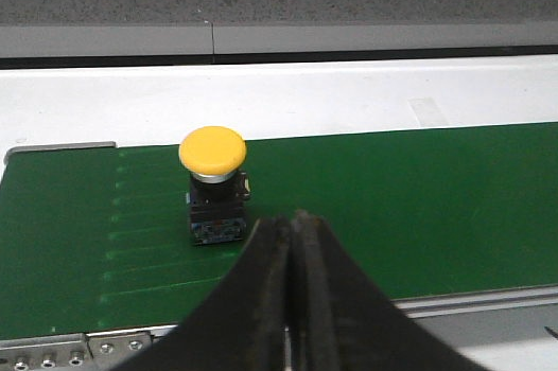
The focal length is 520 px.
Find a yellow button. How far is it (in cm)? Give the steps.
Location: (214, 149)
Endpoints: (179, 151), (245, 151)
Apparent size = 245 - 179 = 66 px
True size ≈ 3.7 cm
Distance = focal length · true size / apparent size = 520 · 3.7 / 66 = 29.2 cm
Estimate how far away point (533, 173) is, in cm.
39.8
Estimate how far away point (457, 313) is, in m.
0.330
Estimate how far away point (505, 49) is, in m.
0.651
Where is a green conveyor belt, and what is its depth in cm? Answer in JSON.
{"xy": [466, 209], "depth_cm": 37.0}
